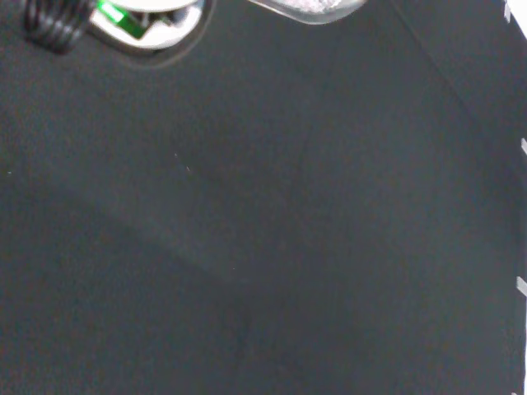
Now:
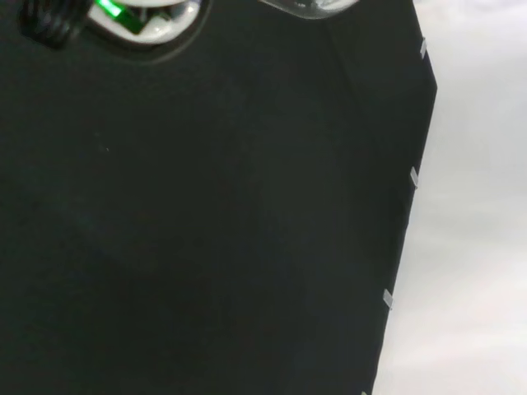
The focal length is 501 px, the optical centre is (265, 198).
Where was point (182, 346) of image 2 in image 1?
[299, 359]
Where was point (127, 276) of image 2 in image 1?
[228, 291]
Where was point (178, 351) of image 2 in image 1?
[295, 365]
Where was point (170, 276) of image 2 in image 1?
[272, 288]
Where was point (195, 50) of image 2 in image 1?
[258, 57]
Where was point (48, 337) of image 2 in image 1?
[161, 362]
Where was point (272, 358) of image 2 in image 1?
[401, 364]
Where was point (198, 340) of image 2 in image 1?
[314, 351]
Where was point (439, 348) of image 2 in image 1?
out of view
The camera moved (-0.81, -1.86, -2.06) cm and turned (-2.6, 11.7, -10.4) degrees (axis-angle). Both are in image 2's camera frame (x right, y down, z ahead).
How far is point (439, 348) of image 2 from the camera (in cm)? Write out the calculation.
Match in image 1: out of view, so can't triangulate
Depth ~ 78.4 cm
